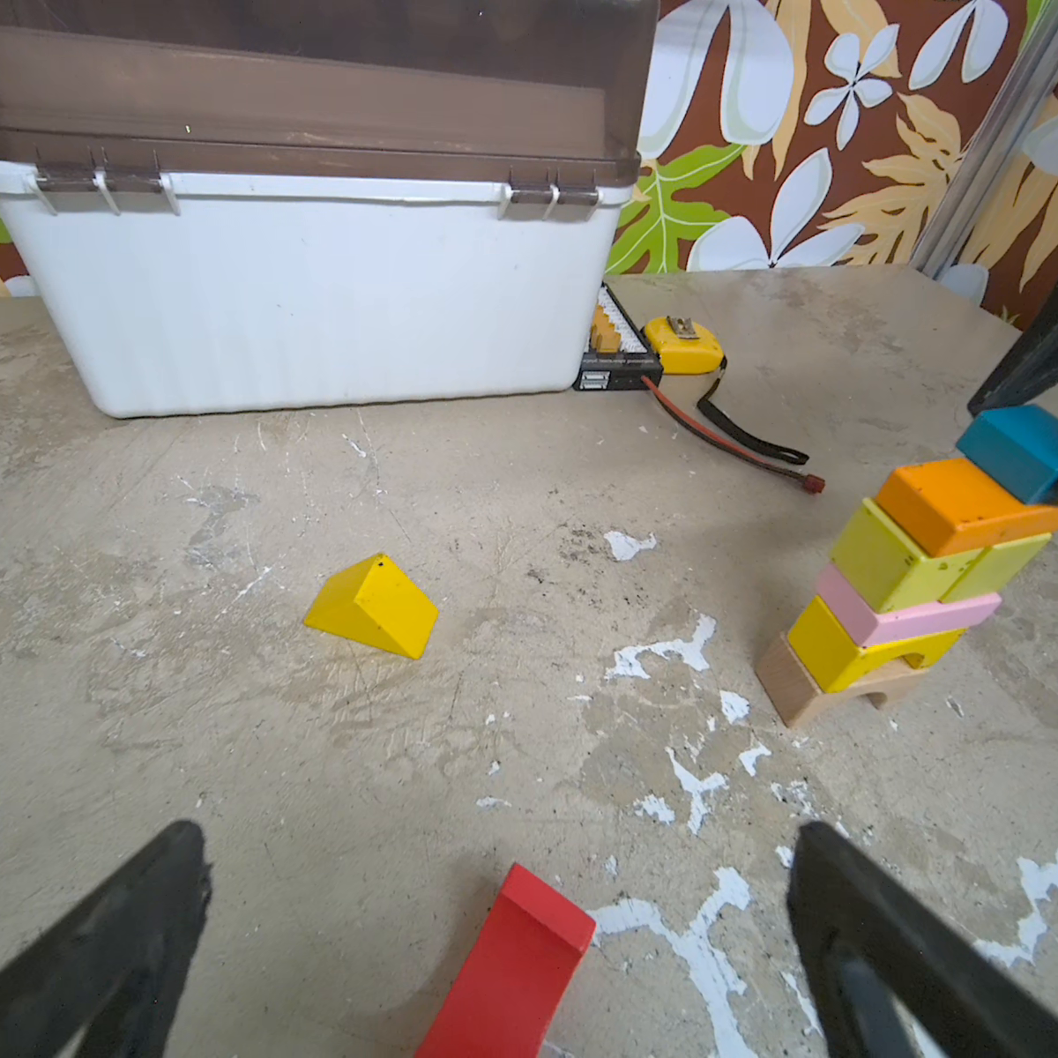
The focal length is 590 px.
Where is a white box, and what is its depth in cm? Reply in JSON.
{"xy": [294, 292], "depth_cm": 32.5}
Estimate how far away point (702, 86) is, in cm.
54.1
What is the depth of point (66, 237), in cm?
28.0
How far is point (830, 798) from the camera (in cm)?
24.7
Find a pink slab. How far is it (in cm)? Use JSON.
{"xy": [900, 614], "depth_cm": 21.9}
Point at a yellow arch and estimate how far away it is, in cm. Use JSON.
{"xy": [846, 651], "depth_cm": 23.2}
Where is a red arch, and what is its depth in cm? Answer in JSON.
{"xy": [516, 953], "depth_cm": 18.3}
